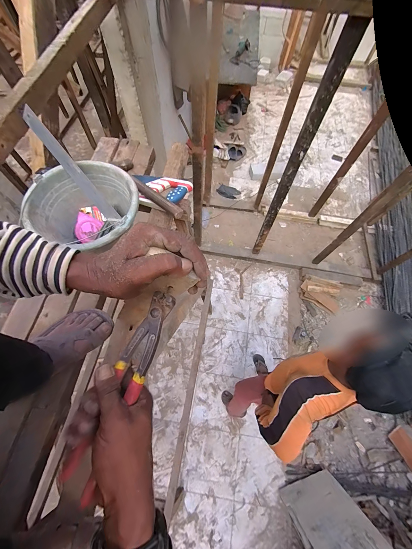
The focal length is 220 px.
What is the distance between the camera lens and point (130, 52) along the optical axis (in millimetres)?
1087

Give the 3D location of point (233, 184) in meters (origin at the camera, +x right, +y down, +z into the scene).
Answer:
(0.333, -1.072, 2.647)

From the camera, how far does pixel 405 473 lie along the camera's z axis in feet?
5.263

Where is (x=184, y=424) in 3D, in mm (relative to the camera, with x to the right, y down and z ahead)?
(-110, 777, 1148)

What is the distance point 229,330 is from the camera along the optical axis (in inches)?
78.39

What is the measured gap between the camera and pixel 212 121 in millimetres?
1701

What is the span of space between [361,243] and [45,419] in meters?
2.820

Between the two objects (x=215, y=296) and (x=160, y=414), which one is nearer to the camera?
(x=160, y=414)

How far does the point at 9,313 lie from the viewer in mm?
539

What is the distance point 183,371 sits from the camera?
183.5 centimetres

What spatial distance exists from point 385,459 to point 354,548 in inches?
30.24

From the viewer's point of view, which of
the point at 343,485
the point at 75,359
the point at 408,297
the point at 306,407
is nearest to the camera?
the point at 75,359

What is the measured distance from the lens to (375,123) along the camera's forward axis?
155.0 centimetres

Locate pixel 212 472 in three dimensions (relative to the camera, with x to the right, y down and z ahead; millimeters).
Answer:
(45, 1395, 1560)

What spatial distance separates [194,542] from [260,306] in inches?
65.43

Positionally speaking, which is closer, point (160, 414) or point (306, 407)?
point (306, 407)

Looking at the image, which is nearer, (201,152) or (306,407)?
(306,407)

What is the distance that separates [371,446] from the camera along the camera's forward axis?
5.528ft

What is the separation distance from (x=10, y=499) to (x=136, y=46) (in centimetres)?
175.5

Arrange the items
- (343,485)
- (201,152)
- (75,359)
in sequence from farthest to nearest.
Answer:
(343,485) → (201,152) → (75,359)

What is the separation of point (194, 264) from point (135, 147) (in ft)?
2.452

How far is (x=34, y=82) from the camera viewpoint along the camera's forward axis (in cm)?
55.4

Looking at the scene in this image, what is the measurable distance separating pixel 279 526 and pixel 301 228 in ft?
7.987
